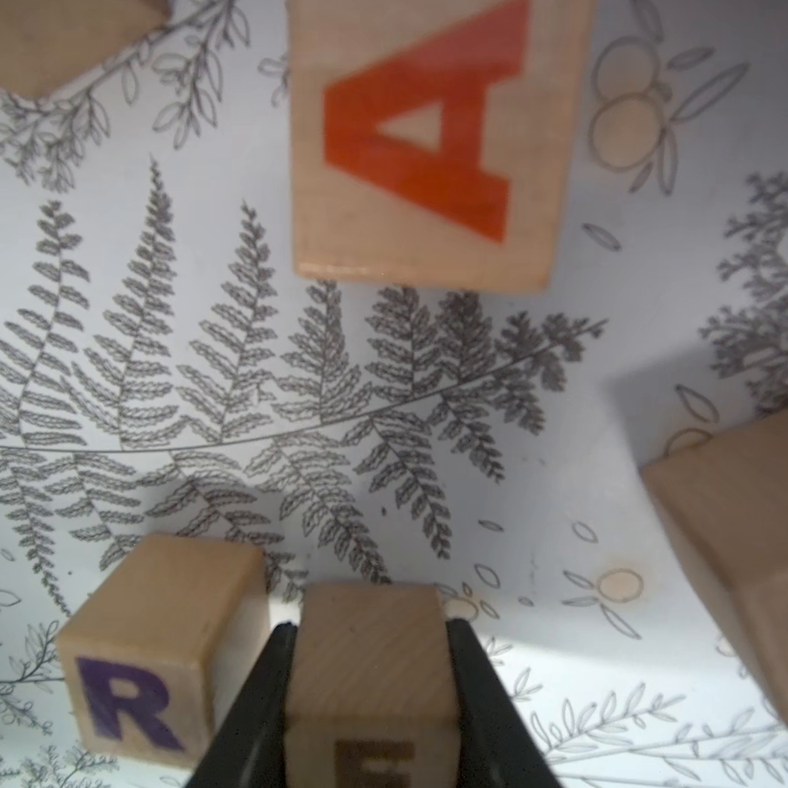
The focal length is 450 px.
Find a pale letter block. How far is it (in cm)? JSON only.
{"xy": [371, 673], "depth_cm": 7.8}
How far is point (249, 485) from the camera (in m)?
0.10
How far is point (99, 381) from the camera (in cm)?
9.7
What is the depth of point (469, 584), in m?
0.10
